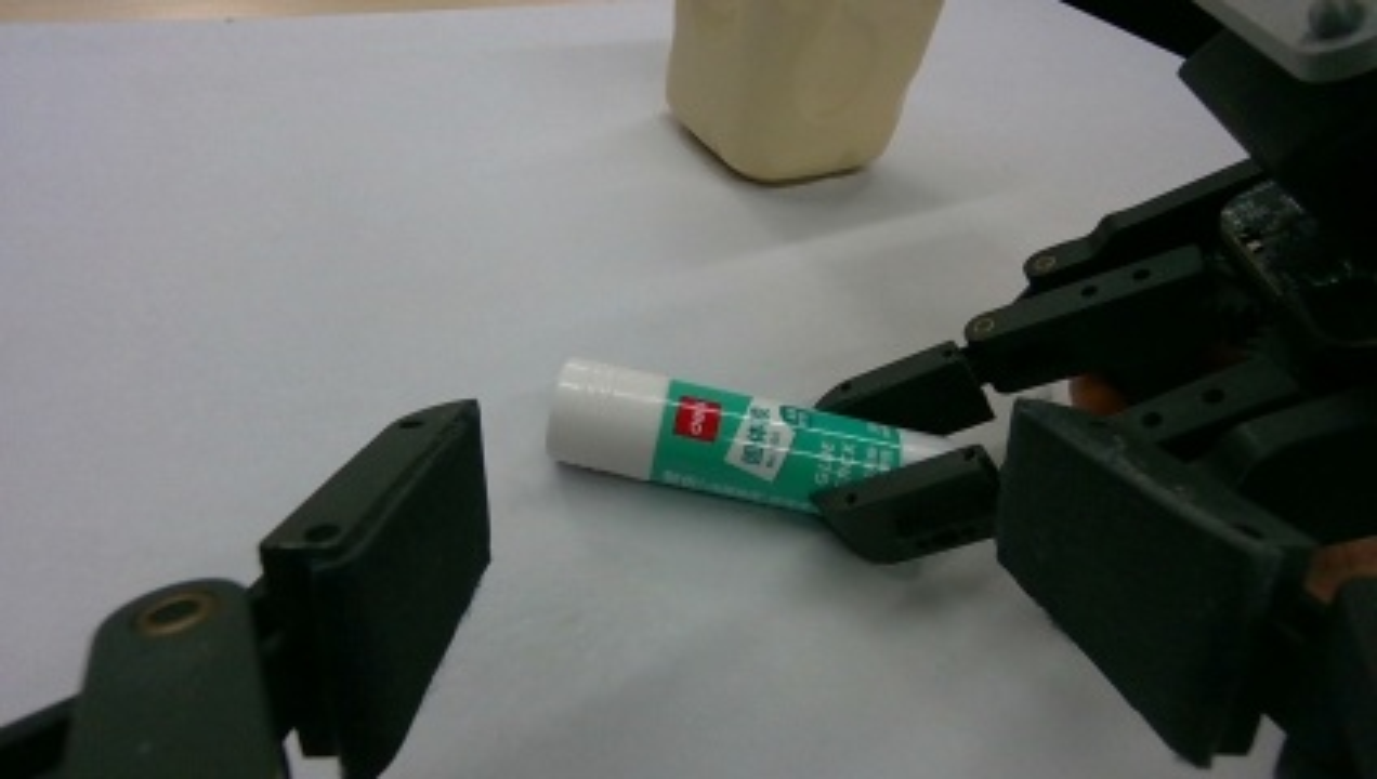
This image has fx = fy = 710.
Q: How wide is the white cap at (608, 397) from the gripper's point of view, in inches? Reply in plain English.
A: The real-world width of the white cap at (608, 397) is close to 1.0 in.
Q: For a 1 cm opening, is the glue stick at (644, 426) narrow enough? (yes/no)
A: No
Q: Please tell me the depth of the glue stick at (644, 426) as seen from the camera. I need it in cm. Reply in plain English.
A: The camera is separated from the glue stick at (644, 426) by 16.6 cm.
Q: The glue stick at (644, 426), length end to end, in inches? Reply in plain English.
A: The real-world length of the glue stick at (644, 426) comes to approximately 3.0 in.
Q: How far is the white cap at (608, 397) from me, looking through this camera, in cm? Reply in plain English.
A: The white cap at (608, 397) appears at a camera distance of 16.7 cm.
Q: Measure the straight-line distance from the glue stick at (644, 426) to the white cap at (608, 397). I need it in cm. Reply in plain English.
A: A straight line from the glue stick at (644, 426) to the white cap at (608, 397) would be 1.1 cm long.
